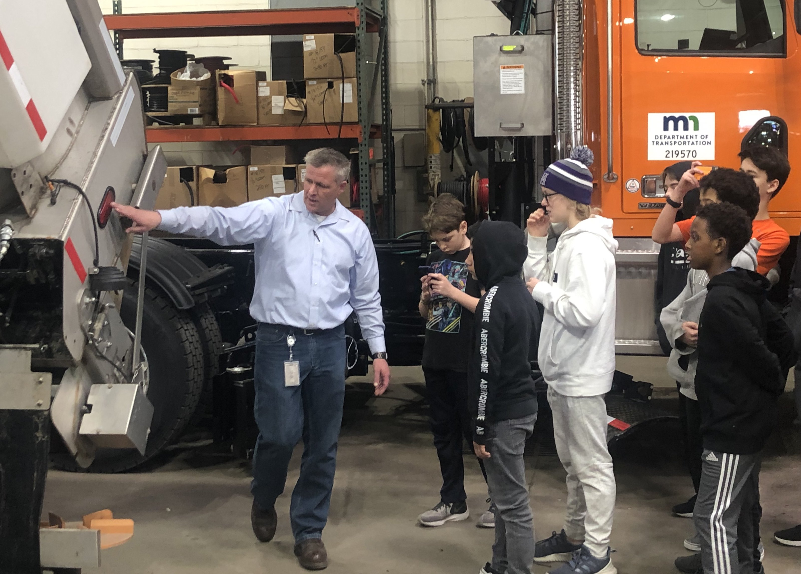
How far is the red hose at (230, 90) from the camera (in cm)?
474.6
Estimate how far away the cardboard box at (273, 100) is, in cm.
476.6
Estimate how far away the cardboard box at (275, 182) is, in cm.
466.8
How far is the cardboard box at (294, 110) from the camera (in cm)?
473.4
